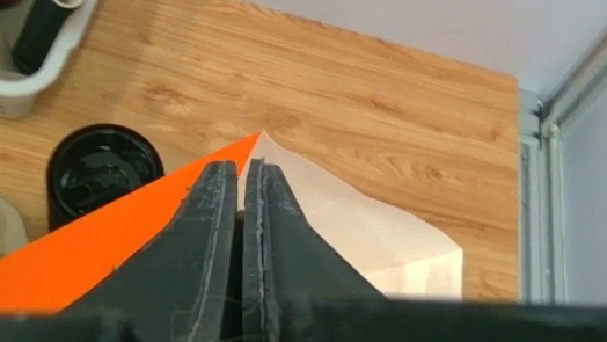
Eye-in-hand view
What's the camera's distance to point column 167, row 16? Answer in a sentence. Measured from the camera, point column 167, row 16 is 30 in away.
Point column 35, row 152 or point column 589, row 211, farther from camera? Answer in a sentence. Of the pair point column 35, row 152 and point column 589, row 211, the one farther out is point column 589, row 211.
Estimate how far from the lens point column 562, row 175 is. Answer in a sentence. Relative to the camera, point column 562, row 175 sits at a depth of 33 in.
